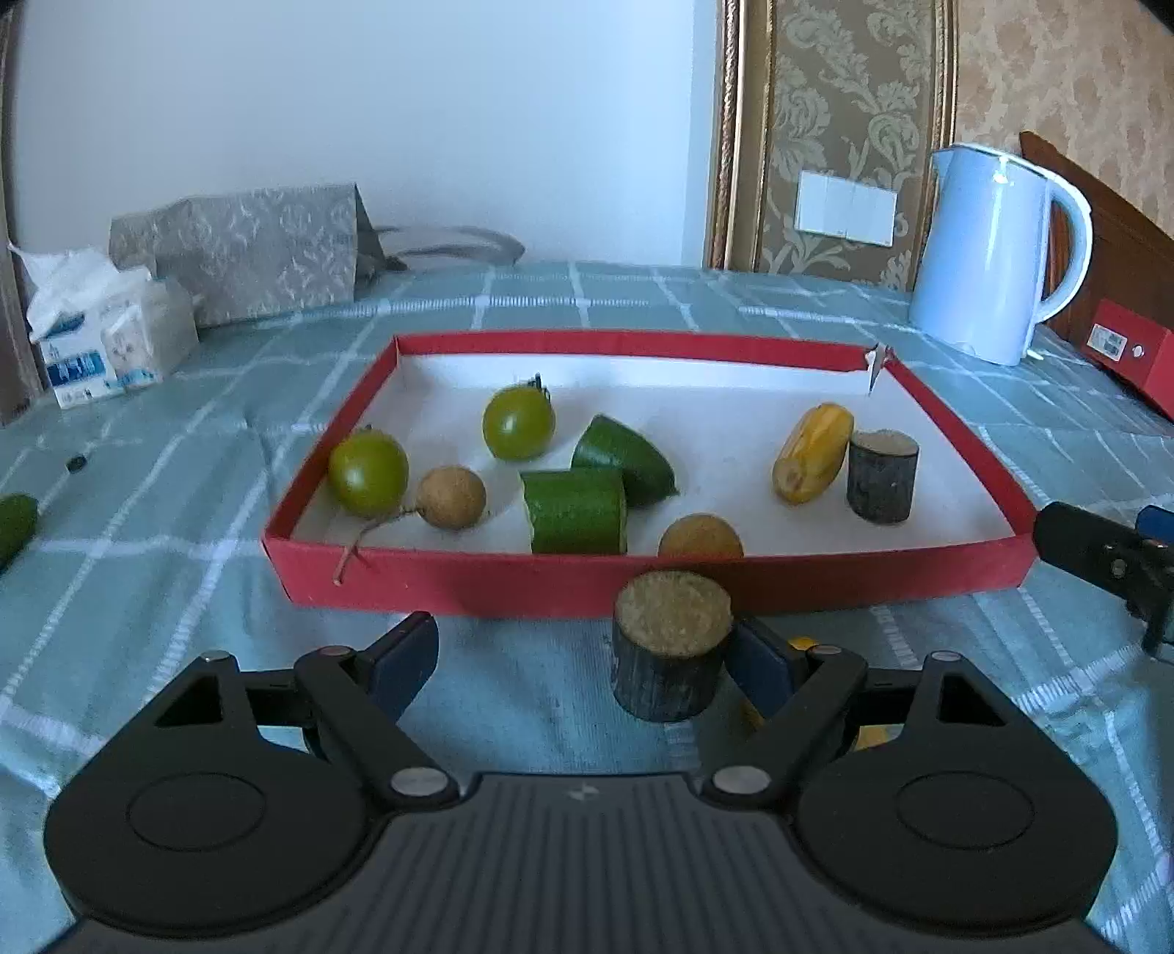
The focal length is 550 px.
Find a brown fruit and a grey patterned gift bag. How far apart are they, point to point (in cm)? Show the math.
Brown fruit: pixel (698, 534), depth ≈ 18.4 cm
Grey patterned gift bag: pixel (258, 253), depth ≈ 42.4 cm
Gap across the image ≈ 42.5 cm
Depth gap = 42.4 - 18.4 = 24.0 cm
Distance = √(gap across the image² + depth gap²) = √(42.5² + 24.0²) = 48.8 cm
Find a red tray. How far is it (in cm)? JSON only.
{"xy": [397, 571], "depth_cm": 16.6}
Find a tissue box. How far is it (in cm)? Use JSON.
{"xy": [128, 343], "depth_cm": 31.7}
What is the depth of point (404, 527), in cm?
21.6
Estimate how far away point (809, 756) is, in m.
0.067
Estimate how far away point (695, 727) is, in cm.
15.2
